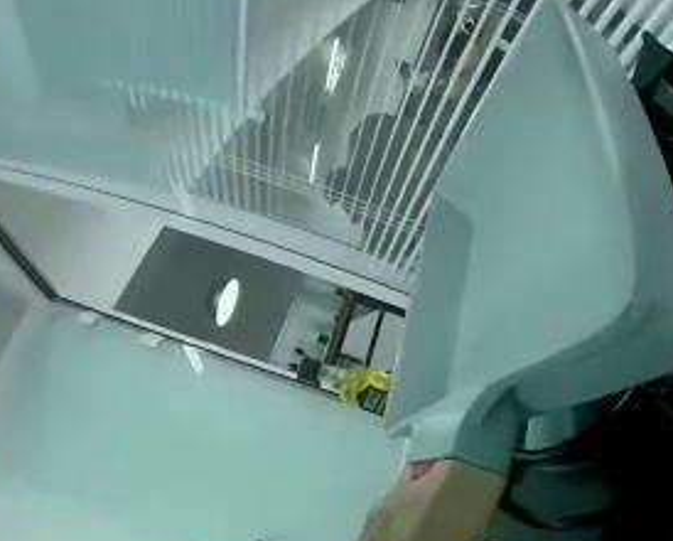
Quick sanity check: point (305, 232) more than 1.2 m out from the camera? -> No
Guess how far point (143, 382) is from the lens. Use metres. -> 1.495 m
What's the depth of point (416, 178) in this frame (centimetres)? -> 61.0 cm
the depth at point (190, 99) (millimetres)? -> 609 mm
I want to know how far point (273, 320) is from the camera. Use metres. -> 1.966 m
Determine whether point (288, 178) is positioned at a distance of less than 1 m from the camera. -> Yes
